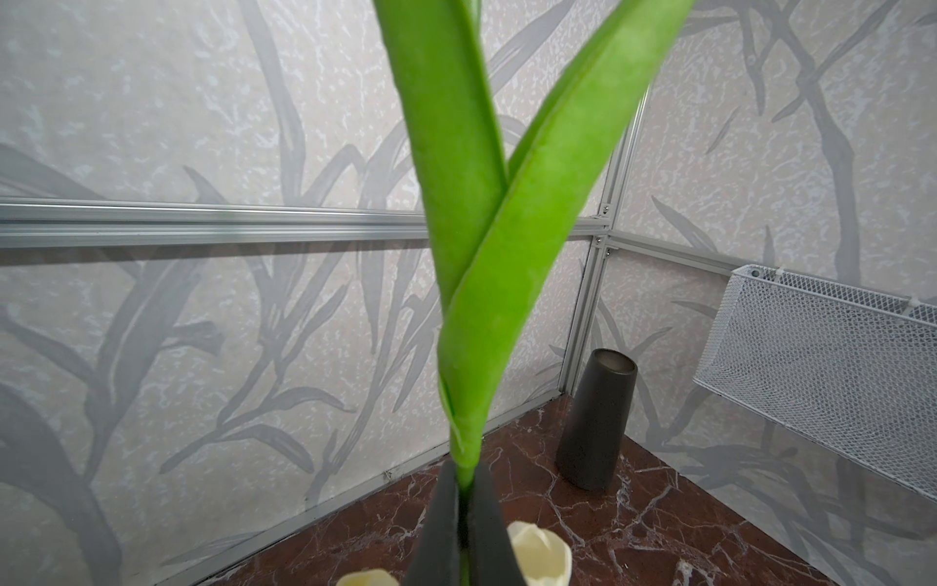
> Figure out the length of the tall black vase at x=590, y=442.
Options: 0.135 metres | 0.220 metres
0.220 metres
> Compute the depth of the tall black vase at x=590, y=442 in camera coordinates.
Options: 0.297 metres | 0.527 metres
0.527 metres
